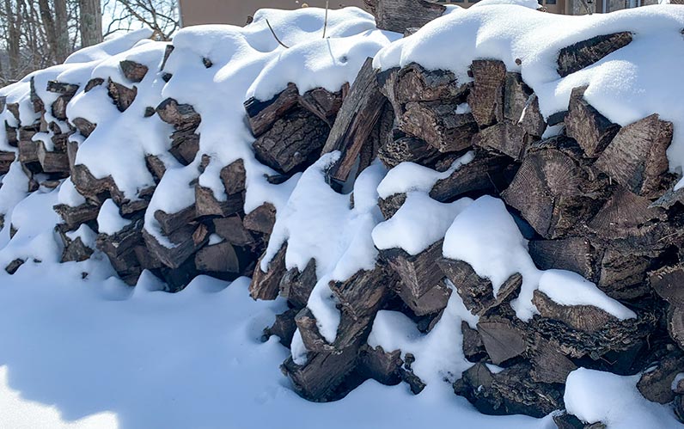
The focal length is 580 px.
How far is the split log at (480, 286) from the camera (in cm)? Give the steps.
Edge pixels: (438, 262), (522, 281)
Actual size: about 34.3 cm
Size in pixels = sqrt((522 - 438)^2 + (281 - 262)^2) = 86 px
Depth = focal length * actual size / size in pixels = 580 * 34.3 / 86 = 231.3 cm
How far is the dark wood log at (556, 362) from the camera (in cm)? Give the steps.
Edge pixels: (536, 337), (576, 368)
Actual size: about 19.5 cm
Size in pixels = sqrt((576 - 536)^2 + (368 - 337)^2) = 51 px
Depth = focal length * actual size / size in pixels = 580 * 19.5 / 51 = 221.8 cm
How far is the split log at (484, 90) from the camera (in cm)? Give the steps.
Edge pixels: (489, 59), (484, 128)
Actual size: about 29.0 cm
Size in pixels = sqrt((489 - 484)^2 + (128 - 59)^2) = 69 px
Depth = focal length * actual size / size in pixels = 580 * 29.0 / 69 = 243.8 cm
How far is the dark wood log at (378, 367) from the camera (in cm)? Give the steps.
Edge pixels: (359, 364), (402, 364)
Actual size: about 20.4 cm
Size in pixels = 402 - 359 = 43 px
Depth = focal length * actual size / size in pixels = 580 * 20.4 / 43 = 275.2 cm
